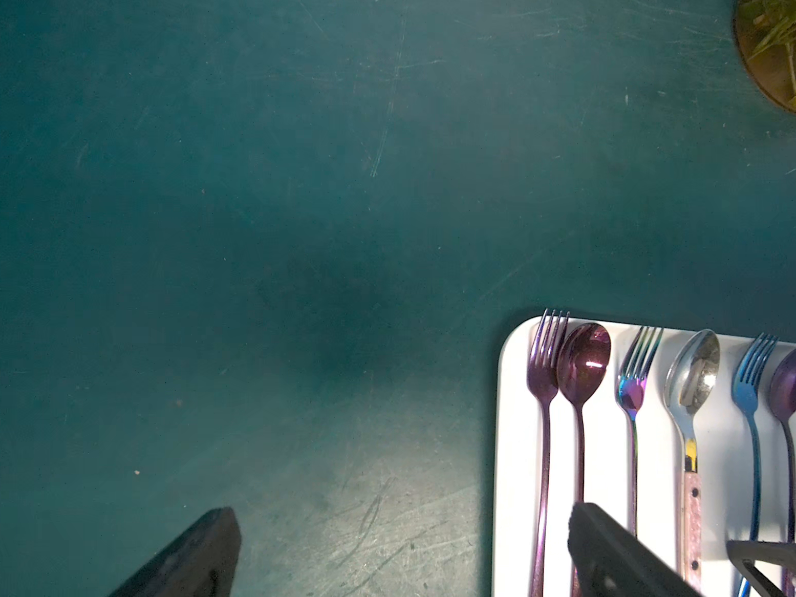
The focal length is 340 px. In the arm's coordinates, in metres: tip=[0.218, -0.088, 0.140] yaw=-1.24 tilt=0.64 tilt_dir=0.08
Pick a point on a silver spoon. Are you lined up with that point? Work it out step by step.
Silver spoon: pixel (692, 376)
Where the gripper would land if lowered vertically: (367, 425)
Gap right in the picture ≈ 0.237 m
Gap up in the picture ≈ 0.029 m
Picture right, in the arm's axes = (cos(yaw), sin(yaw)) = (cos(-1.24), sin(-1.24)) = (0.325, -0.946)
Picture up, in the arm's axes = (-sin(yaw), cos(yaw)) = (0.946, 0.325)
Move = gap right × picture right + gap up × picture up = 0.237 × (0.325, -0.946) + 0.029 × (0.946, 0.325) = (0.104, -0.215) m
Target = tip + move = (0.218, -0.088) + (0.104, -0.215) = (0.322, -0.303) m
Distance to move = √(0.104² + (-0.215)²) = 0.239 m
Lined up (within 0.02 m)? 0.239 ≥ 0.02, so no
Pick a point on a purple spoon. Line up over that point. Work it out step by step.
Purple spoon: pixel (794, 374)
Where the gripper would land if lowered vertically: (367, 425)
Gap right in the picture ≈ 0.332 m
Gap up in the picture ≈ 0.030 m
Picture right, in the arm's axes = (cos(yaw), sin(yaw)) = (cos(-1.24), sin(-1.24)) = (0.325, -0.946)
Picture up, in the arm's axes = (-sin(yaw), cos(yaw)) = (0.946, 0.325)
Move = gap right × picture right + gap up × picture up = 0.332 × (0.325, -0.946) + 0.030 × (0.946, 0.325) = (0.136, -0.304) m
Target = tip + move = (0.218, -0.088) + (0.136, -0.304) = (0.354, -0.392) m
Distance to move = √(0.136² + (-0.304)²) = 0.333 m
Already lined up (within 0.02 m)? 0.333 ≥ 0.02, so no
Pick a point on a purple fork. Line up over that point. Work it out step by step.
Purple fork: pixel (541, 365)
Where the gripper would land if lowered vertically: (367, 425)
Gap right in the picture ≈ 0.121 m
Gap up in the picture ≈ 0.036 m
Picture right, in the arm's axes = (cos(yaw), sin(yaw)) = (cos(-1.24), sin(-1.24)) = (0.325, -0.946)
Picture up, in the arm's axes = (-sin(yaw), cos(yaw)) = (0.946, 0.325)
Move = gap right × picture right + gap up × picture up = 0.121 × (0.325, -0.946) + 0.036 × (0.946, 0.325) = (0.073, -0.103) m
Target = tip + move = (0.218, -0.088) + (0.073, -0.103) = (0.291, -0.191) m
Distance to move = √(0.073² + (-0.103)²) = 0.126 m
Already lined up (within 0.02 m)? 0.126 ≥ 0.02, so no
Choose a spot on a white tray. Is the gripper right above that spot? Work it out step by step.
White tray: pixel (723, 435)
Where the gripper would land if lowered vertically: (367, 425)
Gap right in the picture ≈ 0.276 m
Gap up in the picture ≈ -0.015 m
Picture right, in the arm's axes = (cos(yaw), sin(yaw)) = (cos(-1.24), sin(-1.24)) = (0.325, -0.946)
Picture up, in the arm's axes = (-sin(yaw), cos(yaw)) = (0.946, 0.325)
Move = gap right × picture right + gap up × picture up = 0.276 × (0.325, -0.946) + (-0.015) × (0.946, 0.325) = (0.076, -0.266) m
Target = tip + move = (0.218, -0.088) + (0.076, -0.266) = (0.294, -0.354) m
Distance to move = √(0.076² + (-0.266)²) = 0.277 m
Lined up (within 0.02 m)? 0.277 ≥ 0.02, so no
